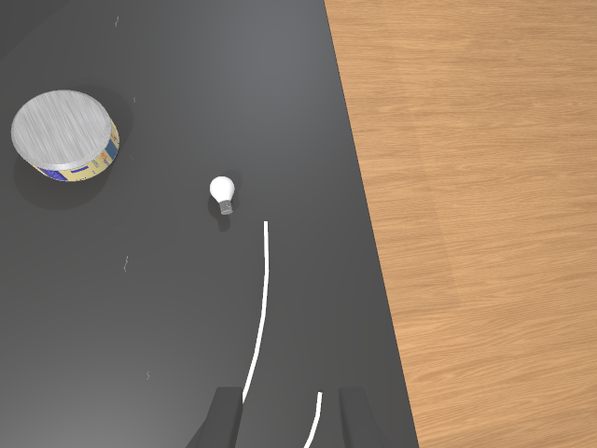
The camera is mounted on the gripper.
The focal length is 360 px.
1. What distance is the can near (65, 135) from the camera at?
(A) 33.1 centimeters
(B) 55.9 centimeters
(A)
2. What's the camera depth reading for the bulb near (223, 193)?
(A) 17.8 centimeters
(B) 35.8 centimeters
(B)
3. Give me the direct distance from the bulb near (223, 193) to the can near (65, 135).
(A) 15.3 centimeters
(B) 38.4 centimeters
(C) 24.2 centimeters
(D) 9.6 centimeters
(A)
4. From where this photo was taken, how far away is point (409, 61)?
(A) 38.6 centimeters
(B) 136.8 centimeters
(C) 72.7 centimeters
(B)
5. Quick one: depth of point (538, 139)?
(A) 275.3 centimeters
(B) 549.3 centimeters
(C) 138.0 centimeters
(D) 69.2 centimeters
(C)
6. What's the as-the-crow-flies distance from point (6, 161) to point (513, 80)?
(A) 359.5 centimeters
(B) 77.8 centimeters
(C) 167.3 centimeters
(C)
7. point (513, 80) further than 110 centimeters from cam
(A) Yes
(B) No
(A)
